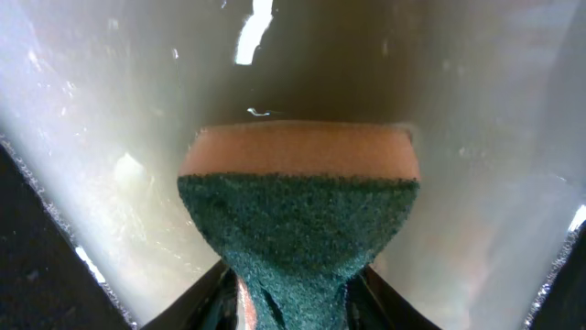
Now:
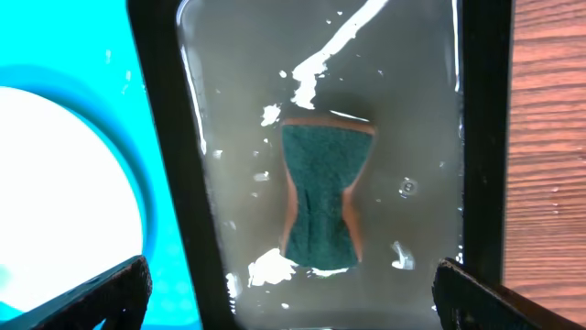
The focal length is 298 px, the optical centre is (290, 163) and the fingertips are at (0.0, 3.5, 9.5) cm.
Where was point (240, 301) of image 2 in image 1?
out of view
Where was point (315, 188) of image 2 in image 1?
[286, 299]
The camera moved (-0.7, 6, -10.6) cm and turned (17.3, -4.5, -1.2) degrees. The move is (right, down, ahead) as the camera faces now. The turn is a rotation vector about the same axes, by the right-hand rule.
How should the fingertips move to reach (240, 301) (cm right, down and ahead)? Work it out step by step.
In image 1: out of view, so can't triangulate
Depth by eye ≈ 23.8 cm
Right of the camera = (x - centre x) * depth / focal length = (240 - 290) * 23.8 / 298 = -4.0 cm
Down from the camera = (y - centre y) * depth / focal length = (301 - 163) * 23.8 / 298 = 11.0 cm
From the fingertips = (right, down, depth) - fingertips = (-4.0, 11.0, 23.8) - (0.0, 3.5, 9.5) = (-4.0, 7.5, 14.3) cm
Between the fingers? no
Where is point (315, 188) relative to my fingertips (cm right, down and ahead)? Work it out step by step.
In image 1: (286, 299)
Lens distortion: small
Without the rotation = (286, 299) rotated by (-17.3, 4.5, 1.2) degrees = (307, 430)
Parallax in y = 430 - 188 = 242 px
Pixels from centre = 430 - 163 = 267 px
Depth = (focal length * move down - pixels from centre * move ahead) / parallax = (298 * 6 - 267 * (-10.6)) / 242 = (1788 - (-2830.2)) / 242 = 4618.2 / 242 = 19.1 cm
Right of the camera = (x - centre x) * depth / focal length = (315 - 290) * 19.1 / 298 = 1.6 cm
Down from the camera = (y - centre y) * depth / focal length = (188 - 163) * 19.1 / 298 = 1.6 cm
From the fingertips = (right, down, depth) - fingertips = (1.6, 1.6, 19.1) - (0.0, 3.5, 9.5) = (1.6, -1.9, 9.6) cm
Between the fingers? no
